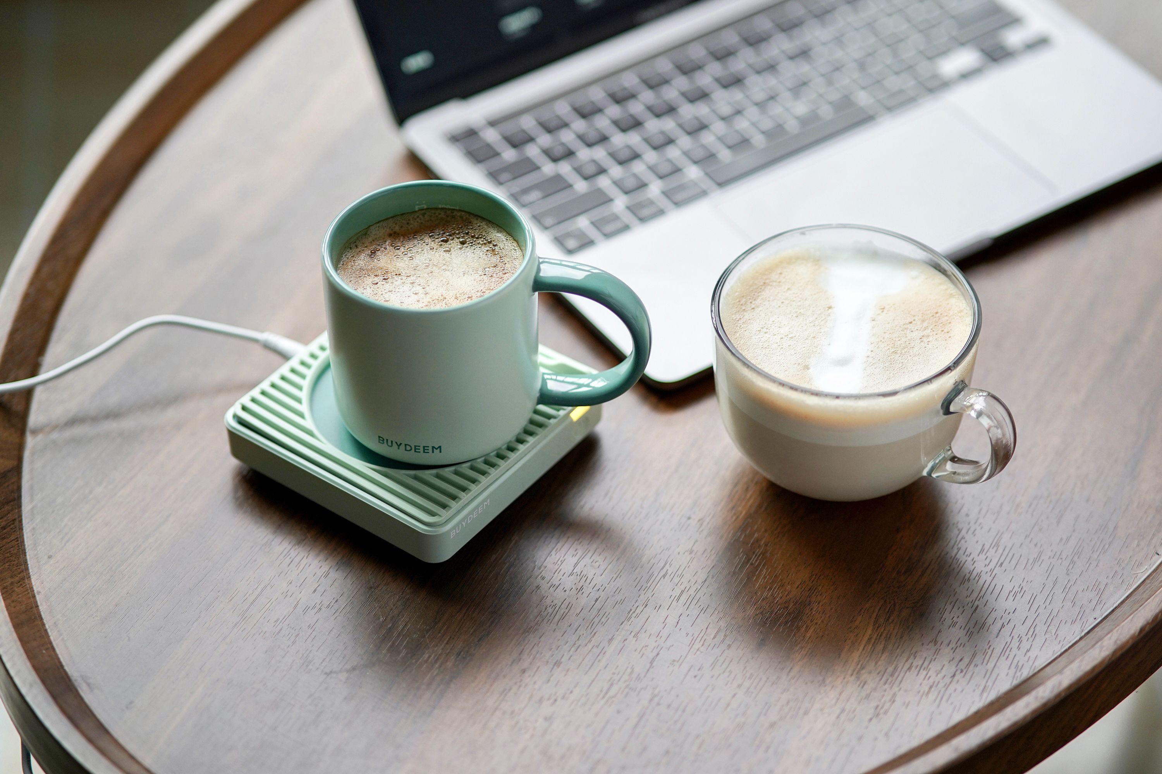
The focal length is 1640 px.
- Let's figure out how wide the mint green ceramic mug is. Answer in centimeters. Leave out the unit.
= 11.8
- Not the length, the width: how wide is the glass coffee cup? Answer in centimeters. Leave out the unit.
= 11.8
